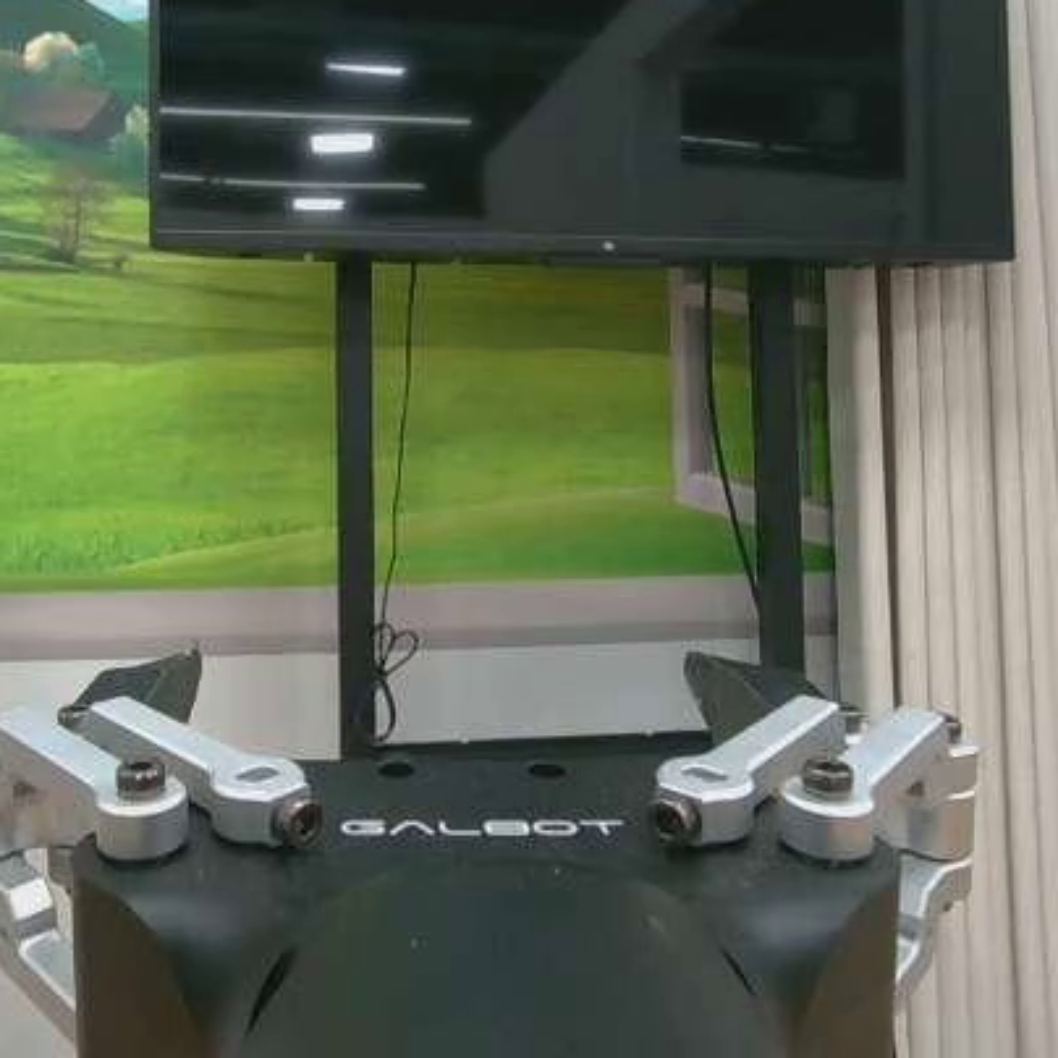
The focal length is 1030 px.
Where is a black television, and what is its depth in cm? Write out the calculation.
Pixel: (464, 30)
Endpoints: (155, 32), (1004, 32)
Size in the image = 1004 - 155 = 849 px
Physical size ≈ 94.3 cm
Depth = focal length * physical size / size in the image = 1030 * 94.3 / 849 = 114.4 cm
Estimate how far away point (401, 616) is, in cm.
130.6
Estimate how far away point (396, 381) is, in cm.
131.6
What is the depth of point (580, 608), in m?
1.322
